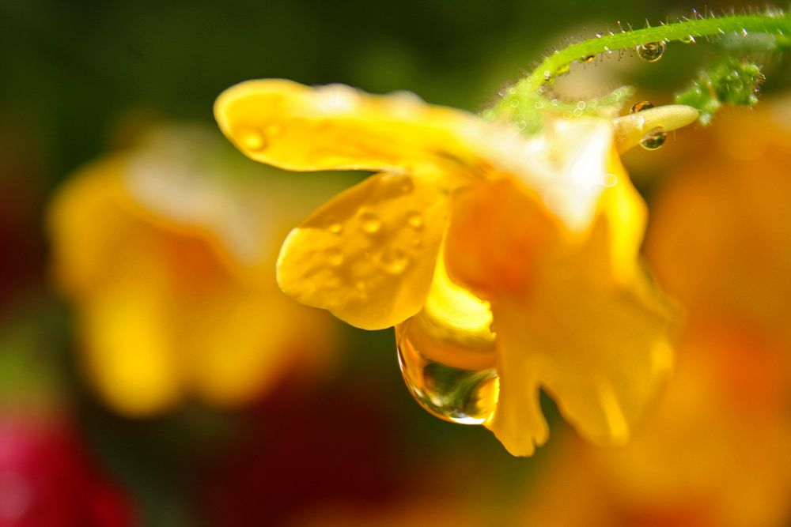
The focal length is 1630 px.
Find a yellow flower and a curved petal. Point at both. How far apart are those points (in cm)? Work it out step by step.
Yellow flower: pixel (492, 261), depth ≈ 6.3 cm
Curved petal: pixel (560, 312), depth ≈ 6.1 cm
Difference across the image ≈ 0.3 cm
Depth difference = 6.3 − 6.1 = 0.2 cm
Distance = √(difference across the image² + depth difference²) = √(0.3² + 0.2²) = 0.4 cm
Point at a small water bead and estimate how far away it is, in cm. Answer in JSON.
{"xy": [451, 354], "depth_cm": 6.4}
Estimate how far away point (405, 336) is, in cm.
6.6
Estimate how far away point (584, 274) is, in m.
0.060
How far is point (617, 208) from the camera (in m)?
0.056
